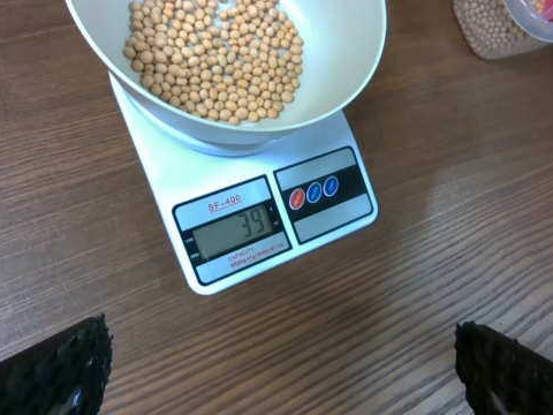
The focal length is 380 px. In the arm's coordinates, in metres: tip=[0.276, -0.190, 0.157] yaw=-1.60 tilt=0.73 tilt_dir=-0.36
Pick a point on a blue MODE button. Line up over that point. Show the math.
Blue MODE button: at (331, 183)
Going straight down, the gripper lands at: (219, 310)
Gap right in the picture ≈ 0.075 m
Gap up in the picture ≈ 0.091 m
Picture right, in the arm's axes = (cos(yaw), sin(yaw)) = (cos(-1.60), sin(-1.60)) = (-0.029, -1.000)
Picture up, in the arm's axes = (-sin(yaw), cos(yaw)) = (1.000, -0.029)
Move = gap right × picture right + gap up × picture up = 0.075 × (-0.029, -1.000) + 0.091 × (1.000, -0.029) = (0.089, -0.078) m
Target = tip + move = (0.276, -0.190) + (0.089, -0.078) = (0.365, -0.268) m
Distance to move = √(0.089² + (-0.078)²) = 0.118 m
Lined up to begin with (within 0.02 m)? 0.118 ≥ 0.02, so no
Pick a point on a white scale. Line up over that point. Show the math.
White scale: at (257, 206)
Going straight down, the gripper lands at: (219, 310)
Gap right in the picture ≈ 0.020 m
Gap up in the picture ≈ 0.070 m
Picture right, in the arm's axes = (cos(yaw), sin(yaw)) = (cos(-1.60), sin(-1.60)) = (-0.029, -1.000)
Picture up, in the arm's axes = (-sin(yaw), cos(yaw)) = (1.000, -0.029)
Move = gap right × picture right + gap up × picture up = 0.020 × (-0.029, -1.000) + 0.070 × (1.000, -0.029) = (0.069, -0.022) m
Target = tip + move = (0.276, -0.190) + (0.069, -0.022) = (0.345, -0.212) m
Distance to move = √(0.069² + (-0.022)²) = 0.072 m
Lined up to begin with (within 0.02 m)? 0.072 ≥ 0.02, so no
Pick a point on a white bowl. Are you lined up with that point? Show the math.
White bowl: at (341, 24)
Going straight down, the gripper lands at: (219, 310)
Gap right in the picture ≈ 0.061 m
Gap up in the picture ≈ 0.182 m
Picture right, in the arm's axes = (cos(yaw), sin(yaw)) = (cos(-1.60), sin(-1.60)) = (-0.029, -1.000)
Picture up, in the arm's axes = (-sin(yaw), cos(yaw)) = (1.000, -0.029)
Move = gap right × picture right + gap up × picture up = 0.061 × (-0.029, -1.000) + 0.182 × (1.000, -0.029) = (0.180, -0.066) m
Target = tip + move = (0.276, -0.190) + (0.180, -0.066) = (0.456, -0.256) m
Distance to move = √(0.180² + (-0.066)²) = 0.192 m
Lined up (within 0.02 m)? 0.192 ≥ 0.02, so no
